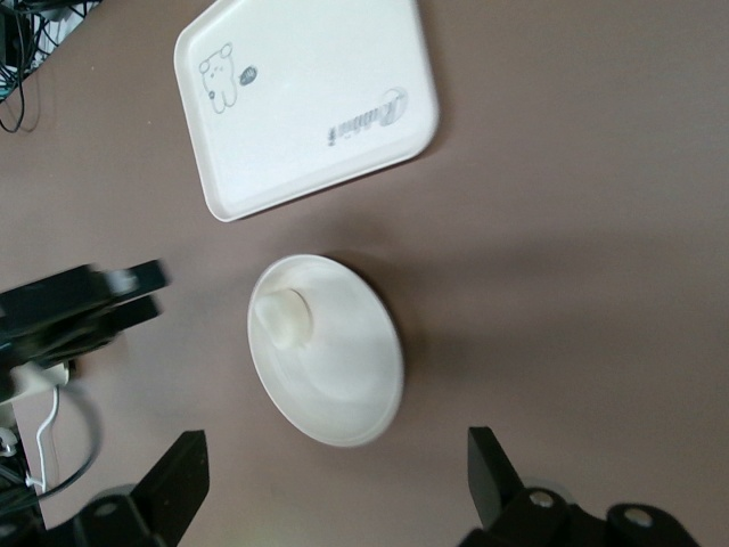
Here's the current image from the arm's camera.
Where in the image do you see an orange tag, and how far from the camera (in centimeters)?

no orange tag in this image

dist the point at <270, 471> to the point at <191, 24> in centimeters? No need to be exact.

52cm

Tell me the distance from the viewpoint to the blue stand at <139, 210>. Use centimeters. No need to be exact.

can't see any blue stand

